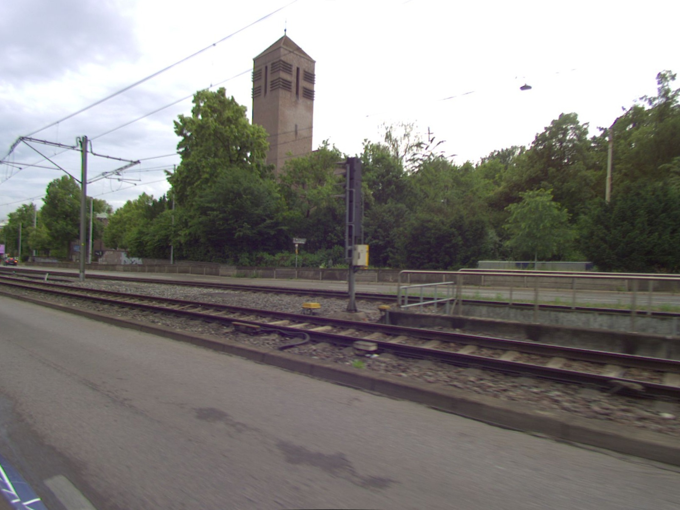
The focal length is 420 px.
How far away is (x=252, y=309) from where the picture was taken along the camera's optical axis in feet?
40.0

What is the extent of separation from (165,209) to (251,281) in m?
17.9

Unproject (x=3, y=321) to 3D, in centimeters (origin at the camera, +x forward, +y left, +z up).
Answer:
(1074, 863, -166)

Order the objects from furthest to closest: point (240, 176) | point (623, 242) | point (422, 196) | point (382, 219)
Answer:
1. point (422, 196)
2. point (240, 176)
3. point (382, 219)
4. point (623, 242)

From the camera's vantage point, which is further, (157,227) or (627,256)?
(157,227)

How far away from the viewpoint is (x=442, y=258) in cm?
2653

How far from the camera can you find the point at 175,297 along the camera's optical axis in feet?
51.6

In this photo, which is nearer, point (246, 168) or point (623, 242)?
point (623, 242)

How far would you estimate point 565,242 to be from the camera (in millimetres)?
30773

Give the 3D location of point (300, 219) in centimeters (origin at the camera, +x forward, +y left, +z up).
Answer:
(3707, 349, 306)

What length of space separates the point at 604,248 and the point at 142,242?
42321 millimetres

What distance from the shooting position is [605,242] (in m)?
23.3

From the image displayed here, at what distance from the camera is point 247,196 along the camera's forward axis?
34.8m

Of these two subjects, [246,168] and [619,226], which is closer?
[619,226]

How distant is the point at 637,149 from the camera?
36.8 meters

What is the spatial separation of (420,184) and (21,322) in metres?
42.7

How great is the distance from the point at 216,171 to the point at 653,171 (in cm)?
3401

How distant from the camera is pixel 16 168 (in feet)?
68.6

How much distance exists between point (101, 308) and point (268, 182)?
30313mm

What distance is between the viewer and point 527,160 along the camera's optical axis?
4688 centimetres

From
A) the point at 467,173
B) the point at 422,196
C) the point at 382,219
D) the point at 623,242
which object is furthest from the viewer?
the point at 467,173

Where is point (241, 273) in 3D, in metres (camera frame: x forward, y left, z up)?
(33.03, 7.69, -1.41)

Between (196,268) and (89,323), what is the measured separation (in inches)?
1180
